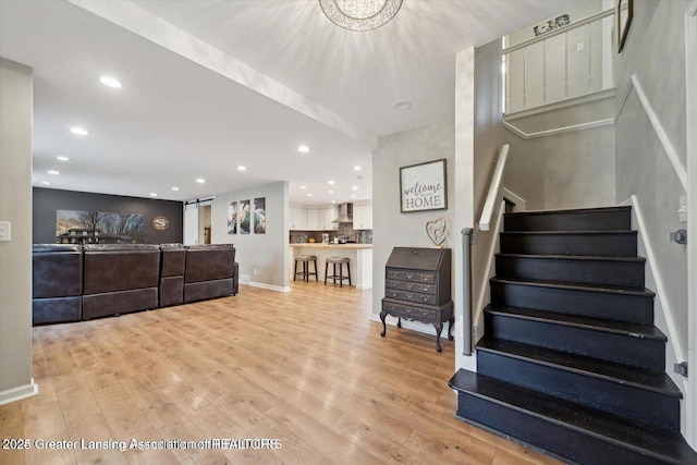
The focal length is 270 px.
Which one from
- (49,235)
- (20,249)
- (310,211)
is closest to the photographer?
(20,249)

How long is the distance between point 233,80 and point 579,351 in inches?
116

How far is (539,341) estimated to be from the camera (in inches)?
67.6

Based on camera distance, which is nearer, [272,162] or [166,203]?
[272,162]

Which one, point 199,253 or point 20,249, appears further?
point 199,253

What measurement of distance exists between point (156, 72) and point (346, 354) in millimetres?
2778

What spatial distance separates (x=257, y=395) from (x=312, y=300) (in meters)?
2.98

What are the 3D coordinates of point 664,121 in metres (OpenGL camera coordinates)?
(1.67, 0.59, -1.42)

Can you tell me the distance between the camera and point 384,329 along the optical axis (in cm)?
299

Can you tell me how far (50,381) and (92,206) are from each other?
274 inches

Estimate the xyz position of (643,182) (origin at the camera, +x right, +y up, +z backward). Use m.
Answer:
(1.99, 0.34, -1.82)

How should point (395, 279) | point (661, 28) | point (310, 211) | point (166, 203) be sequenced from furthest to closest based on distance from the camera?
1. point (310, 211)
2. point (166, 203)
3. point (395, 279)
4. point (661, 28)

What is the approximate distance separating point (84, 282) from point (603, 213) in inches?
226

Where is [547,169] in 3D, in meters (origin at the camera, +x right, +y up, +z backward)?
(2.50, 0.79, -3.38)

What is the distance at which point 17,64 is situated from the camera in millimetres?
1849

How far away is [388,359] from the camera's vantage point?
243 cm

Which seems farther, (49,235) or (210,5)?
(49,235)

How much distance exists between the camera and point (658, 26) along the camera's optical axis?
1508 millimetres

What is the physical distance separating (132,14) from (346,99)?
1.67 m

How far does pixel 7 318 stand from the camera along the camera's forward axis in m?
1.75

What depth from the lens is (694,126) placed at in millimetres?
1116

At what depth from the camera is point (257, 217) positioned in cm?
633

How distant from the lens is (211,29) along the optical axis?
175 cm
